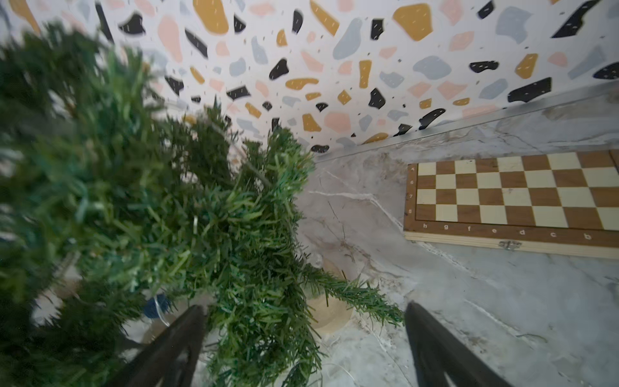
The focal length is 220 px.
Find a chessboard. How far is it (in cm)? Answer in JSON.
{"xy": [540, 203], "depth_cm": 26.5}
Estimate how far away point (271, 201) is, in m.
0.169
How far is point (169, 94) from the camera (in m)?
0.492
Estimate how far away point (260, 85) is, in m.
0.446
